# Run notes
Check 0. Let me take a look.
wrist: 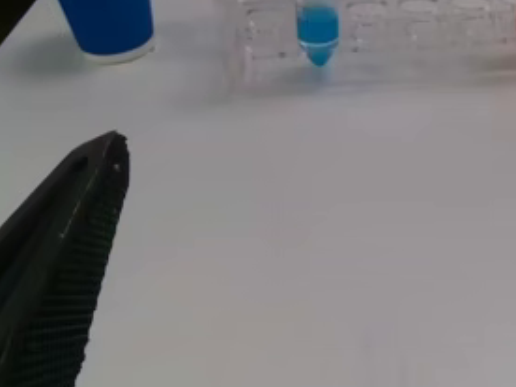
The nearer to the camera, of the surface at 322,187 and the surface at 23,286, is the surface at 23,286.
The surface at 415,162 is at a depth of 34.8 centimeters.
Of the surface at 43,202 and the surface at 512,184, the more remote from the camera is the surface at 512,184.
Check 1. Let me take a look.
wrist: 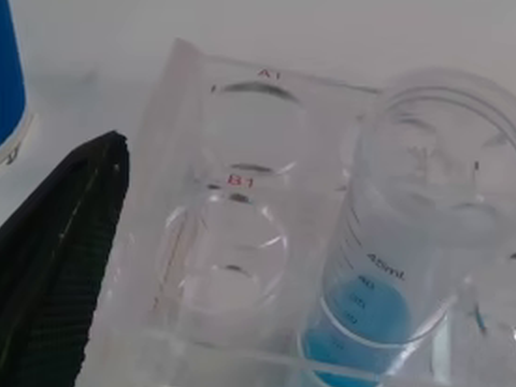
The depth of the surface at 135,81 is 25.5 centimeters.
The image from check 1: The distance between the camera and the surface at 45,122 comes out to 24.1 centimeters.
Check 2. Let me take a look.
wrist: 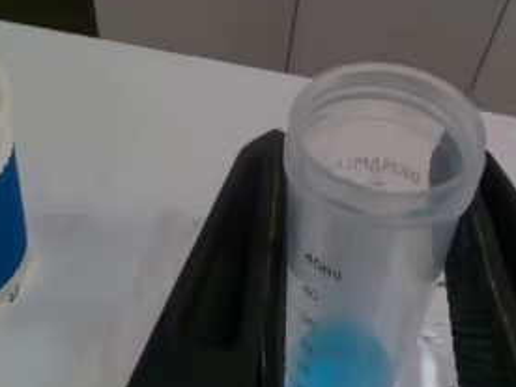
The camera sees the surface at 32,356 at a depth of 24.4 centimeters.
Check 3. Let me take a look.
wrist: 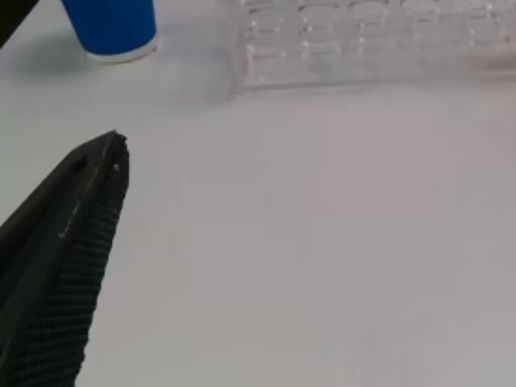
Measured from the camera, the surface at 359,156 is 35.3 centimeters away.
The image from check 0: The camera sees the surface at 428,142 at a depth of 35.8 centimeters.
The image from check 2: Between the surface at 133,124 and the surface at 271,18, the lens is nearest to the surface at 133,124.
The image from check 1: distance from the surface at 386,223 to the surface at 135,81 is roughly 18.3 centimeters
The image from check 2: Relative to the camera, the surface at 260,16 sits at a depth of 121.1 centimeters.
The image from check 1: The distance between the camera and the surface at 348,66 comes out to 27.1 centimeters.
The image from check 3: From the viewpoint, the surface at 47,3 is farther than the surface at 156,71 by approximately 11.4 centimeters.
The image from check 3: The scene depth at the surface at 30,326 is 8.1 centimeters.
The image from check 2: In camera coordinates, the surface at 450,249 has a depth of 10.8 centimeters.
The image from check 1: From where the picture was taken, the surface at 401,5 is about 29.5 centimeters away.
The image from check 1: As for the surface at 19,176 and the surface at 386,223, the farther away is the surface at 19,176.
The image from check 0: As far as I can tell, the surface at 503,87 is 39.2 centimeters from the camera.
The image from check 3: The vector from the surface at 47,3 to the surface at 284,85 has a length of 28.4 centimeters.
